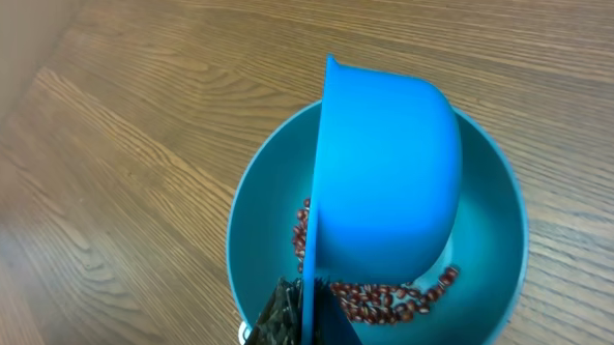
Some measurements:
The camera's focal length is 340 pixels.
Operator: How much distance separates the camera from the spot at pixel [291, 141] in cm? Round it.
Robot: around 23 cm
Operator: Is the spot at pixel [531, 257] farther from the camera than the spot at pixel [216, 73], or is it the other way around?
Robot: the spot at pixel [216, 73]
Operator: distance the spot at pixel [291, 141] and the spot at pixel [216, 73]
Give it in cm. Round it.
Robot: around 25 cm
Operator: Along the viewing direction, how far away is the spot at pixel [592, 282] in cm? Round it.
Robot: around 21 cm
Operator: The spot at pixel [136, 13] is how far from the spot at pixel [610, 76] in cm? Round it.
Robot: around 66 cm
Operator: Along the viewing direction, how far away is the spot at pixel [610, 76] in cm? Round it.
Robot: around 24 cm
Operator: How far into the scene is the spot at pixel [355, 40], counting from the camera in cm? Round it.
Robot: around 36 cm
